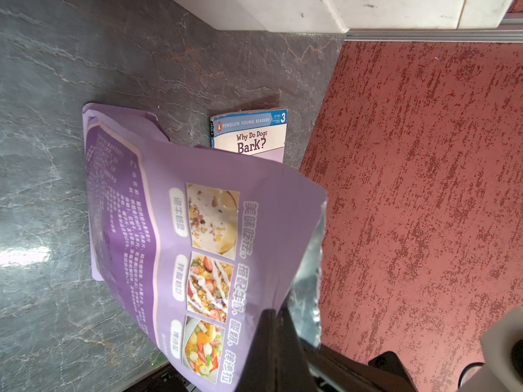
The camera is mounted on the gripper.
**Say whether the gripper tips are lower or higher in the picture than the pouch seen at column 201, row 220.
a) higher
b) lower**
b)

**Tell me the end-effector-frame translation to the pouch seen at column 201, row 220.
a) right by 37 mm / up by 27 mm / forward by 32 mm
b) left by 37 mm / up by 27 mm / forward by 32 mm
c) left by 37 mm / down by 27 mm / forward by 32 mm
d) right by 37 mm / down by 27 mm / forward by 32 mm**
b)

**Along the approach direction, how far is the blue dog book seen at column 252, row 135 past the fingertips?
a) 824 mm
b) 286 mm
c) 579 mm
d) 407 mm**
b)

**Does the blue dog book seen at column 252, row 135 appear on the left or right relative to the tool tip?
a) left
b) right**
a)

